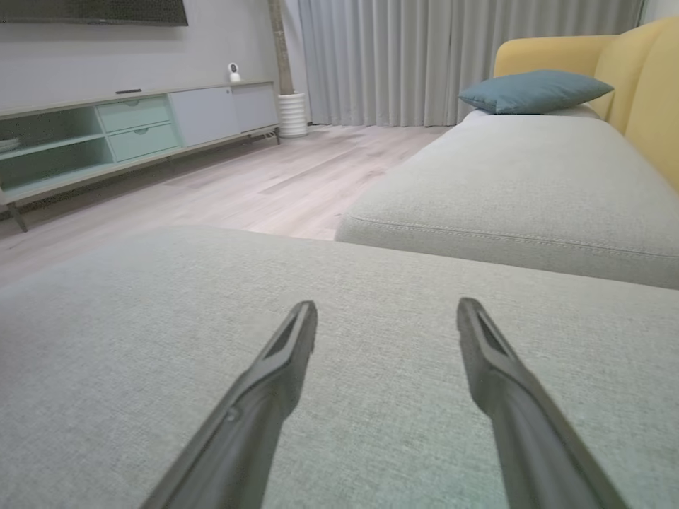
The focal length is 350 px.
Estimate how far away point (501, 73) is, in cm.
236.0
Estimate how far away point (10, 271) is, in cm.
120.4
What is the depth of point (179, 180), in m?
2.116
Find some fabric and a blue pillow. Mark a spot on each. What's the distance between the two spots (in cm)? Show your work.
Fabric: at (530, 191), depth ≈ 53.5 cm
Blue pillow: at (537, 92), depth ≈ 133.5 cm
Offset across the image ≈ 70.2 cm
Depth offset = 133.5 − 53.5 = 80.0 cm
Total distance = √(offset across the image² + depth offset²) = √(70.2² + 80.0²) = 106.4 cm
